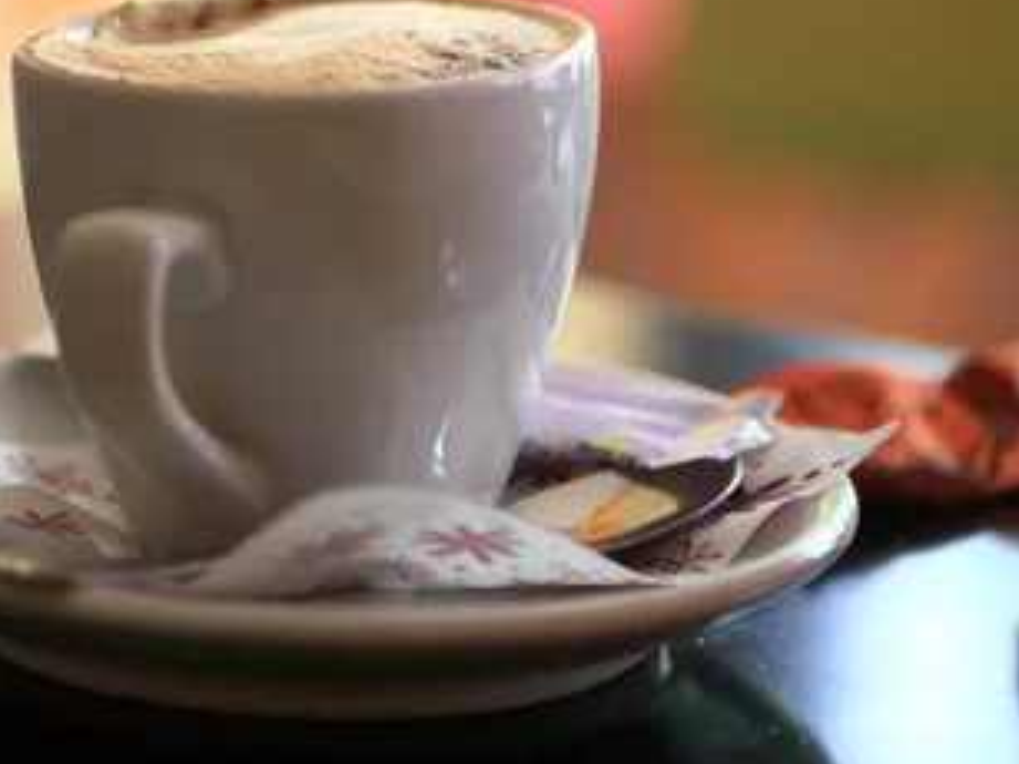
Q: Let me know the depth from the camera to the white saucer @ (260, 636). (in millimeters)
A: Its depth is about 489 millimeters.
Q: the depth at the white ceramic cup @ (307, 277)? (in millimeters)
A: The depth is 513 millimeters.
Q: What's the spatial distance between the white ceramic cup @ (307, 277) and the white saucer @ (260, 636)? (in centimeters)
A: I'd say 5.3 centimeters.
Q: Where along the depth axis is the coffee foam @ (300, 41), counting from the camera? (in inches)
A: Estimated at 21.2 inches.
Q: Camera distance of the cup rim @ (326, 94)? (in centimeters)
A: I'd say 50.4 centimeters.
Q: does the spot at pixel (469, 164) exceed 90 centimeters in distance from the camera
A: No.
